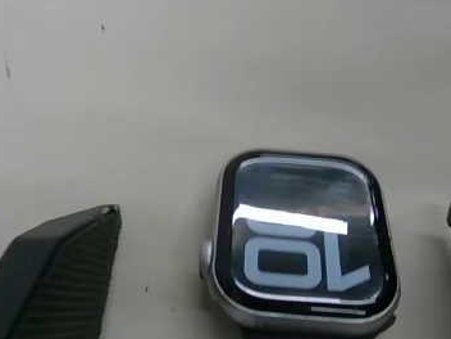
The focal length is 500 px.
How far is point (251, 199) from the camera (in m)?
0.104
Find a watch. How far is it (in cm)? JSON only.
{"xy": [296, 257], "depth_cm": 9.7}
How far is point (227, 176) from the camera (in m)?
0.107
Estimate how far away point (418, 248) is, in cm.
11.1
